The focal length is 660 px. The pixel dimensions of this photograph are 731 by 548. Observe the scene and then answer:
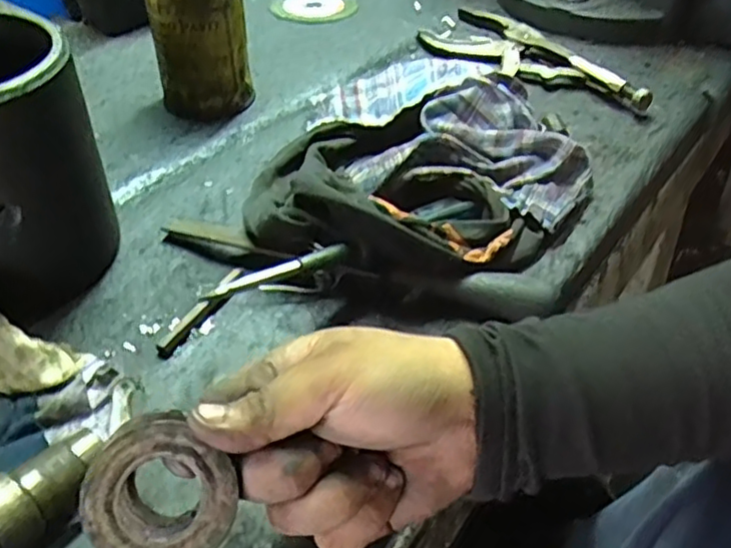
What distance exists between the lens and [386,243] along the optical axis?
1.247ft

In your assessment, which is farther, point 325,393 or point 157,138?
point 157,138

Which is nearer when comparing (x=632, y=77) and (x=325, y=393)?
(x=325, y=393)

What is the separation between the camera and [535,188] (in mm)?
448

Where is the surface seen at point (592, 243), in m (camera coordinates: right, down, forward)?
(0.153, -0.020, 0.435)

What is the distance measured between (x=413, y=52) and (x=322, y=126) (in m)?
0.228

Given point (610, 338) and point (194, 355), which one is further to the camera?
point (194, 355)

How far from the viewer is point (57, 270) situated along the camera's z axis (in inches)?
15.40

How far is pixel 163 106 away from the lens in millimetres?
577

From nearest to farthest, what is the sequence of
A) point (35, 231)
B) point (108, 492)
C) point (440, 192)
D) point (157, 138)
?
point (108, 492)
point (35, 231)
point (440, 192)
point (157, 138)

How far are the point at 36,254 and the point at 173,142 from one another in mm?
180

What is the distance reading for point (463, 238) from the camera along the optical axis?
40.8 centimetres

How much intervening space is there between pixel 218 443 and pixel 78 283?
21.3 centimetres

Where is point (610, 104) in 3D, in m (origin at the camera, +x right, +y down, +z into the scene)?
(0.216, -0.149, 0.568)

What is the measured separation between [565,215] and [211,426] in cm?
29.3

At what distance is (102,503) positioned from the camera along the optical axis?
9.19 inches

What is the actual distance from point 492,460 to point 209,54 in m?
0.405

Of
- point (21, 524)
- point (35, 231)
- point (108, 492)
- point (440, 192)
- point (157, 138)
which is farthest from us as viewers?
point (157, 138)

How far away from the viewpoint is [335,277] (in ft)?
1.366

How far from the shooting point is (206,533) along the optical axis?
0.771 feet

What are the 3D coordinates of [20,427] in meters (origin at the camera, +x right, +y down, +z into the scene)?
(-0.164, 0.073, 0.331)

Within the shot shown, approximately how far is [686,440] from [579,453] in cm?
4.5

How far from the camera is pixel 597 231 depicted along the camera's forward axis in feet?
1.458
